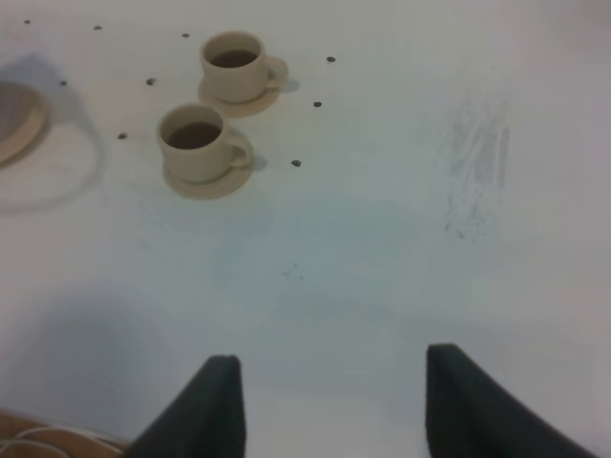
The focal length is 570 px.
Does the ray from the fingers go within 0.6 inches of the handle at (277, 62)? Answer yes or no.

no

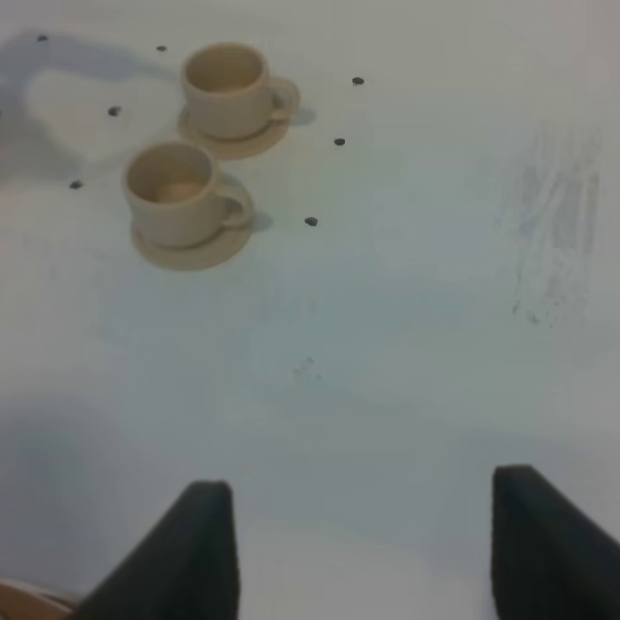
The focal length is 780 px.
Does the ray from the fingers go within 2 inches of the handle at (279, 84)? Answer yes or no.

yes

